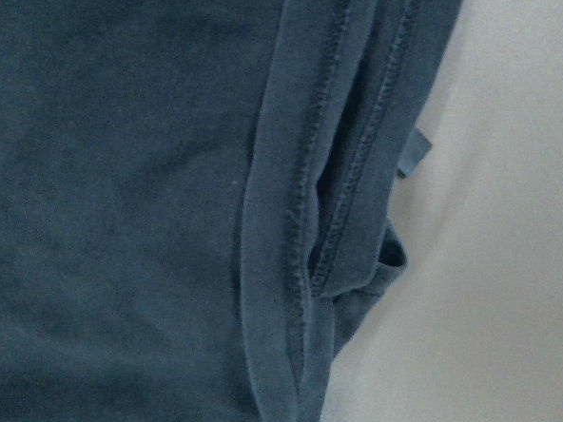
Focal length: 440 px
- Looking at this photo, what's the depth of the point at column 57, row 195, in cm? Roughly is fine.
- About 16cm from the camera.
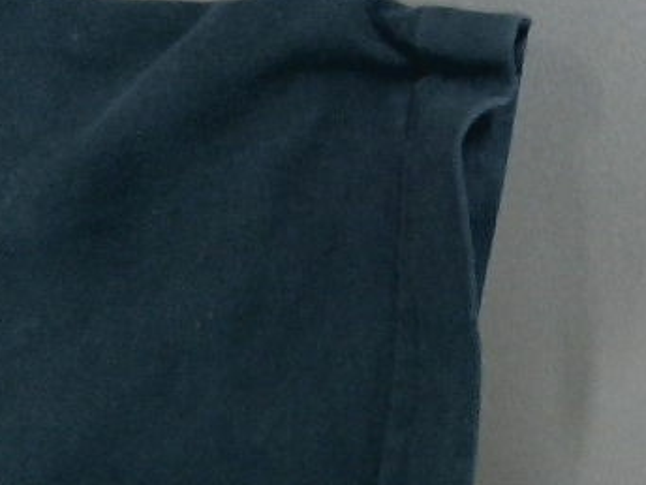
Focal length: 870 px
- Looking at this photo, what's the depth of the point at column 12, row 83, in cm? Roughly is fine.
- About 22cm from the camera.
